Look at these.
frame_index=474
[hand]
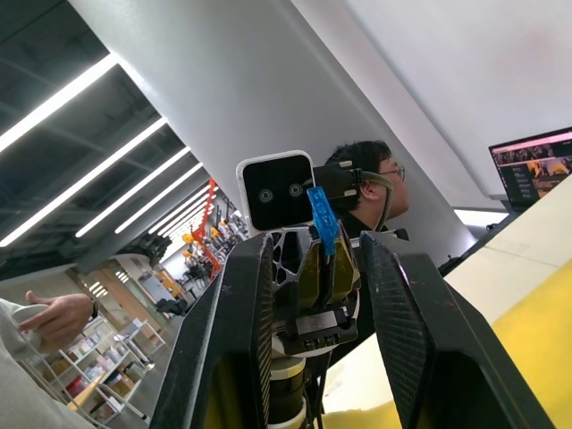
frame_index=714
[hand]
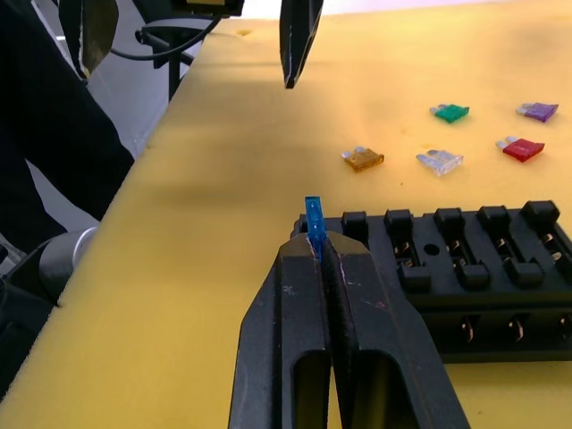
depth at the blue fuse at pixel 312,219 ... 102mm.
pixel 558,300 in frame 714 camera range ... 105mm.
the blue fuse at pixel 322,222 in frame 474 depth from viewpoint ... 101mm.
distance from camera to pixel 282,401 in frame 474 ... 272mm.
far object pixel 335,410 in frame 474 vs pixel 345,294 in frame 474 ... Pixel 335,410 in frame 474.
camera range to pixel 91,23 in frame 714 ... 130mm.
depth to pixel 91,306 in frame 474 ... 643mm.
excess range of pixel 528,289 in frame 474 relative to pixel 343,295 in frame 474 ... 374mm.
